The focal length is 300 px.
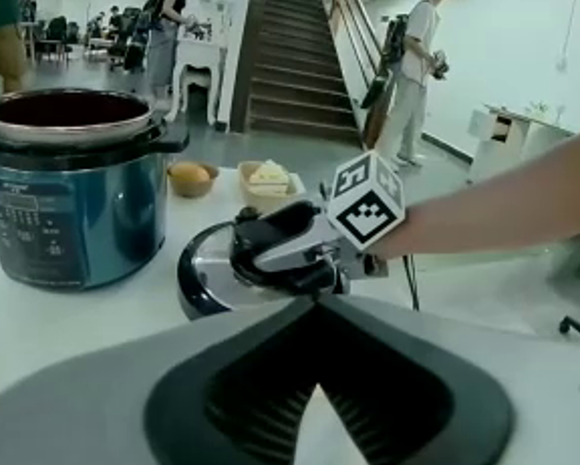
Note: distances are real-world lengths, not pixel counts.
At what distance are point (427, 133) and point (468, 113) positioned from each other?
71.5 centimetres

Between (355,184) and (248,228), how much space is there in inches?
6.55

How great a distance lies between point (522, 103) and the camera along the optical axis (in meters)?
2.340

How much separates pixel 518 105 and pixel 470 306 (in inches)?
88.54

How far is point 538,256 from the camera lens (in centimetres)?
165.5

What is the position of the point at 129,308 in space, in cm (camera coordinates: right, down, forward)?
(-20.6, 10.6, 38.4)

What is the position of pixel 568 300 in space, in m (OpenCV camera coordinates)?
(1.788, 0.558, 1.609)

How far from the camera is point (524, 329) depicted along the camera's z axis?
1412 millimetres

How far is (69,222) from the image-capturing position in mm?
289

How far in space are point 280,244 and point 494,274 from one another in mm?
1689

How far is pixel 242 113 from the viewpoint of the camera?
2.553 metres

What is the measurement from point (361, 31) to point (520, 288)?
10.529 ft

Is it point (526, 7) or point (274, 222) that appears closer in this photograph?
point (274, 222)

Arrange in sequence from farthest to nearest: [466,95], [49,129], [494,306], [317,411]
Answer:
[466,95]
[494,306]
[317,411]
[49,129]

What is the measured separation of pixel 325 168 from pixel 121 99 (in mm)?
2026

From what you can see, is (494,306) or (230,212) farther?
(494,306)

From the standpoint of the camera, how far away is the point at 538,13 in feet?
6.264

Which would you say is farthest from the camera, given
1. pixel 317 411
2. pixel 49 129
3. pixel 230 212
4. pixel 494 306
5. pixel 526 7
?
pixel 526 7

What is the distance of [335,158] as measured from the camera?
8.458 ft

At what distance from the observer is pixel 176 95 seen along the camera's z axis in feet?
8.367

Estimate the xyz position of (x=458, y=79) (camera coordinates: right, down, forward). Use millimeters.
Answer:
(2067, -1774, 3064)

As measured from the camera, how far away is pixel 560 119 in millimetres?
2011

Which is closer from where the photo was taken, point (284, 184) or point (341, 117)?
point (284, 184)
